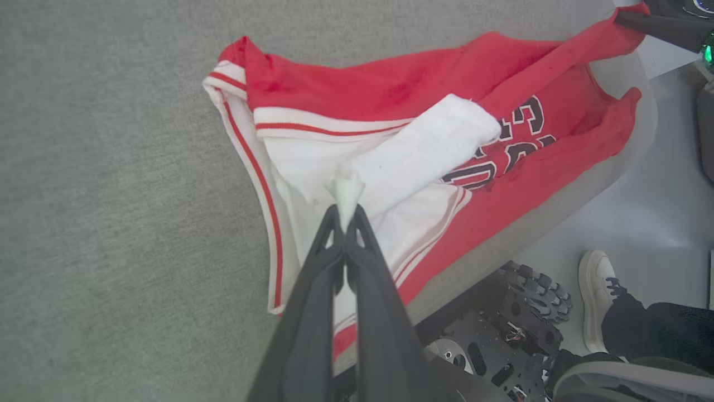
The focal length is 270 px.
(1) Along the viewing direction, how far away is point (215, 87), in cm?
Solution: Depth: 17.0 cm.
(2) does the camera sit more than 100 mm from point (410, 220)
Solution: Yes
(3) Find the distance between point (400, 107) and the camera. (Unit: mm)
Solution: It's about 207 mm away.
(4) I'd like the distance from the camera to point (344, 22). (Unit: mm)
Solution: It's about 218 mm away.
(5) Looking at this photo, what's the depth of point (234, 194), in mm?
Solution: Maybe 171 mm.
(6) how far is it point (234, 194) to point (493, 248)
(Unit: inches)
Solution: Close to 9.0 in.
